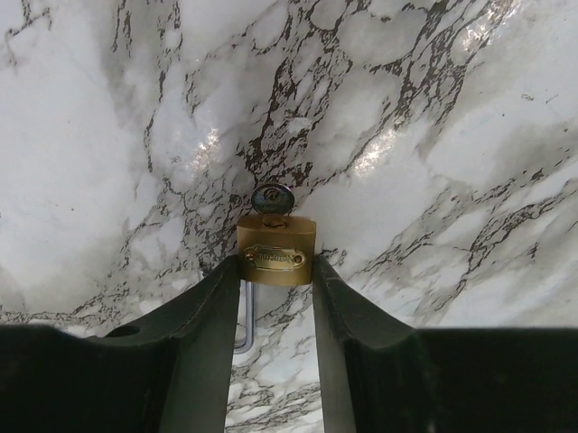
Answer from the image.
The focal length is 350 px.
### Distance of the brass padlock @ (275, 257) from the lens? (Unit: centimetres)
13.5 cm

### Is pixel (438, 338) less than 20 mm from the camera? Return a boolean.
False

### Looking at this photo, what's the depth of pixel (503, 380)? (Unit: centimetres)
3.1 cm

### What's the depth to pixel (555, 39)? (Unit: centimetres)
10.7 cm

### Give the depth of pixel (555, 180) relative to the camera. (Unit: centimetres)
13.1 cm

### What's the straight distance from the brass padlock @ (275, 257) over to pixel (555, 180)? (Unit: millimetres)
109 mm

